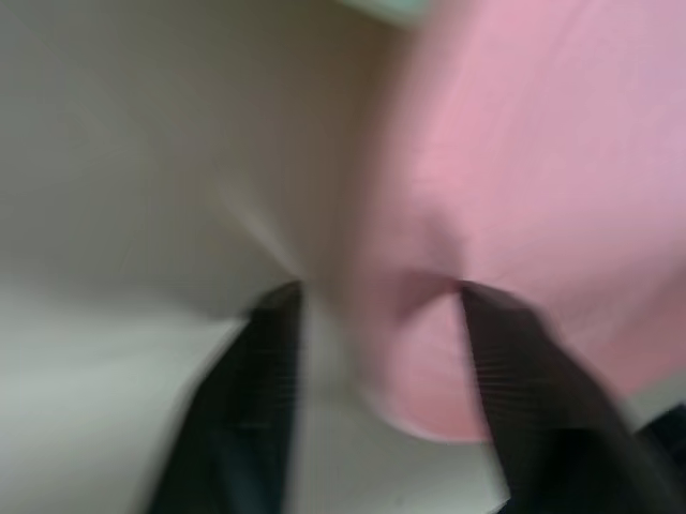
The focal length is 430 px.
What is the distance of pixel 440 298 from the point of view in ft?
0.333

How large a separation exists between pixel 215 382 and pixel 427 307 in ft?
0.167

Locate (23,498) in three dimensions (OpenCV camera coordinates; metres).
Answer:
(-0.071, 0.052, 0.094)

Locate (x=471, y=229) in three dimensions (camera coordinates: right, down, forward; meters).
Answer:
(0.030, -0.008, 0.100)

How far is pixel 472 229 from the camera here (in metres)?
0.101

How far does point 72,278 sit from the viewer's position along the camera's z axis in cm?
7.9

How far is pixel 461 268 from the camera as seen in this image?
0.338ft

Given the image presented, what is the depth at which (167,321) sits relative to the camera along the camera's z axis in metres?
0.088

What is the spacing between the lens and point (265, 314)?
3.47 inches

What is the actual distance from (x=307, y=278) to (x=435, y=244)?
0.030m

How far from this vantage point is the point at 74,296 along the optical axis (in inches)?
3.17

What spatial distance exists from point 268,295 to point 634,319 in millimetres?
139

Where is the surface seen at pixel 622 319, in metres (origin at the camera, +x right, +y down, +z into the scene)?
(0.102, 0.021, 0.153)

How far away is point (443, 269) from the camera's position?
0.100m

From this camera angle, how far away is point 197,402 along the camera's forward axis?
7.0 cm
